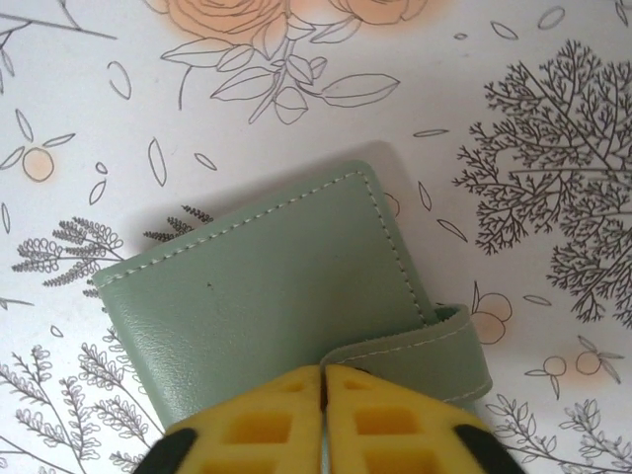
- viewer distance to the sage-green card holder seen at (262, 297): 10 cm.
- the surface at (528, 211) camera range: 10 cm.
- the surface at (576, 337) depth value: 11 cm.
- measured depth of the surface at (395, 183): 10 cm.
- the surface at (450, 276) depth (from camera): 11 cm.
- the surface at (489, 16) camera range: 10 cm.
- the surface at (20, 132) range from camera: 11 cm.
